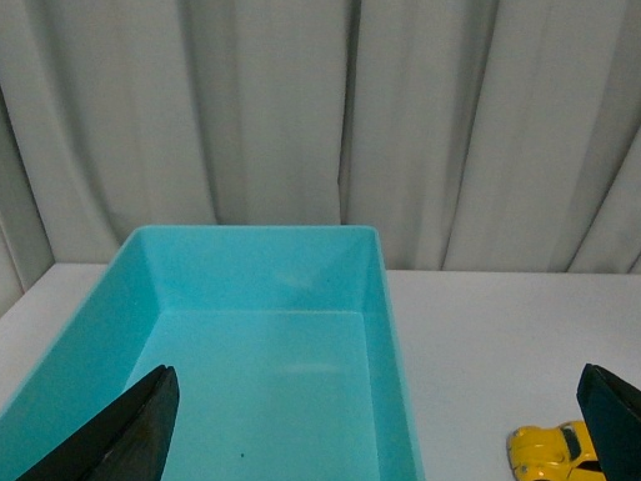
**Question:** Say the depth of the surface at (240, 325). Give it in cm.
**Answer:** 51.0

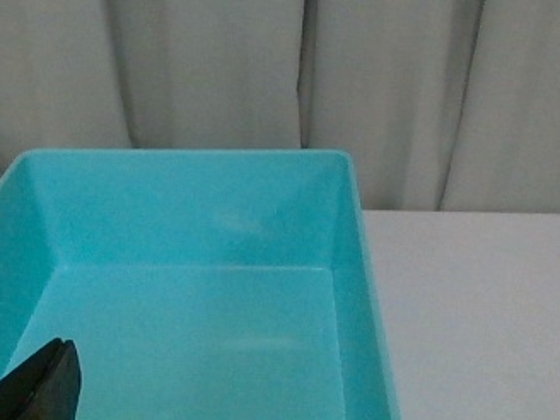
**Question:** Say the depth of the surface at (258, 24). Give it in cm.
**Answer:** 50.5

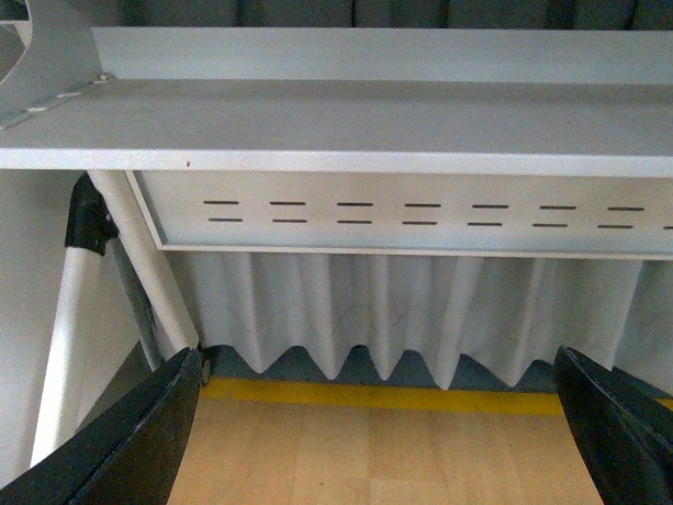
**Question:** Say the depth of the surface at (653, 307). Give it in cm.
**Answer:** 70.8

